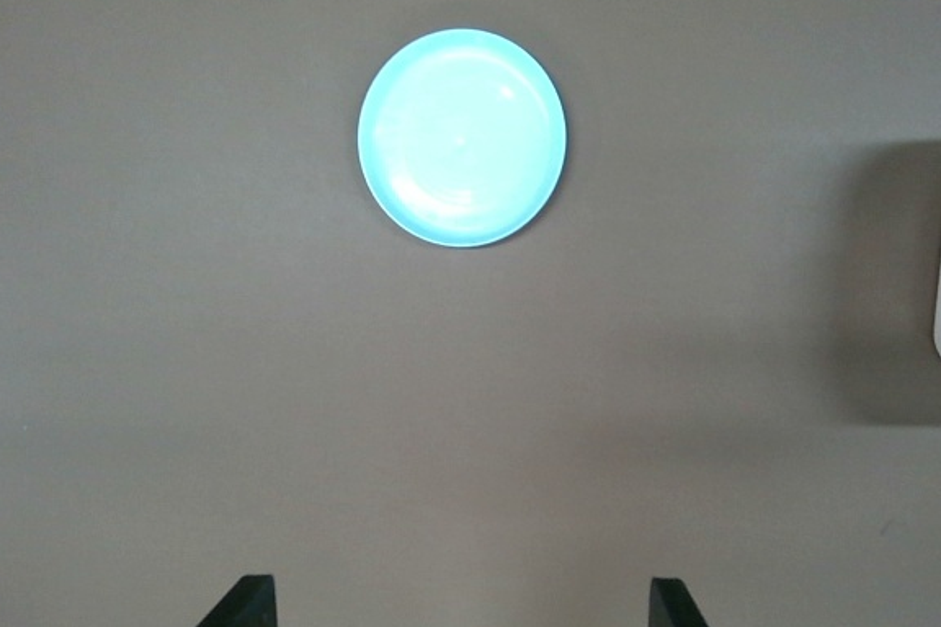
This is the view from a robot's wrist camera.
Q: how wide would u say the light blue plate is
I need it in cm. A rough figure will do. Number only.
A: 19
Q: Give the depth of the light blue plate relative to the camera. I need it in cm. A rough figure will do. Number only.
A: 57
